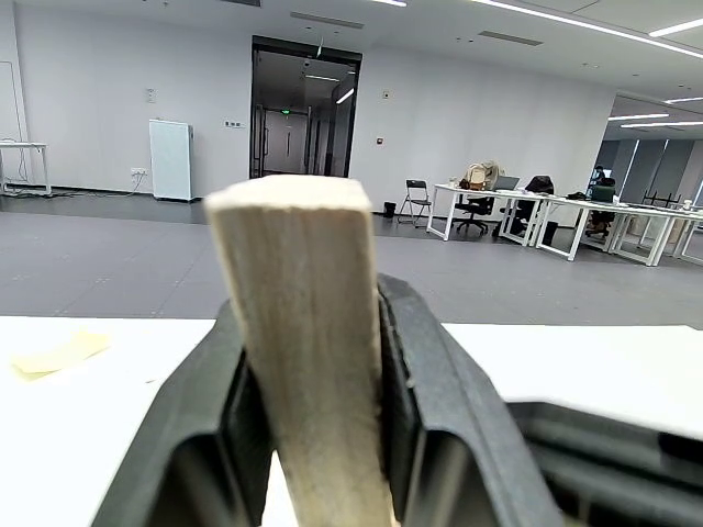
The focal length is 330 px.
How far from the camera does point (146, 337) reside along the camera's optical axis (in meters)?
0.390

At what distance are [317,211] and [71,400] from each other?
1.180 feet

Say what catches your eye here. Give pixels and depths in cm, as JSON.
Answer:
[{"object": "leg", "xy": [291, 242], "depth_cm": 5.3}]

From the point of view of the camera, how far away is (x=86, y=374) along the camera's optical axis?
0.325 metres

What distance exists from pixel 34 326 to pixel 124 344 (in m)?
0.118

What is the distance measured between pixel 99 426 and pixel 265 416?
293 millimetres

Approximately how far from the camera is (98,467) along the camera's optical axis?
239mm

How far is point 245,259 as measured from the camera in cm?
5.4

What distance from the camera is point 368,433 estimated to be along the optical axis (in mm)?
66

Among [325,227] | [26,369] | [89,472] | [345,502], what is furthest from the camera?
[26,369]

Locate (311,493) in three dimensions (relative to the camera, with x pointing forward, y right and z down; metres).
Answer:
(0.075, -0.007, 0.050)

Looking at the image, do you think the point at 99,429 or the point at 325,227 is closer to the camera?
the point at 325,227

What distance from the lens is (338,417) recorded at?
0.065m

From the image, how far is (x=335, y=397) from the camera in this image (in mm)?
63

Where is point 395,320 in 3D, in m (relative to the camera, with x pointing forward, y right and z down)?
(0.067, 0.011, 0.010)

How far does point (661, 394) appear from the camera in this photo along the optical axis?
382 mm

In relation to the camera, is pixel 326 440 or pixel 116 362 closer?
pixel 326 440
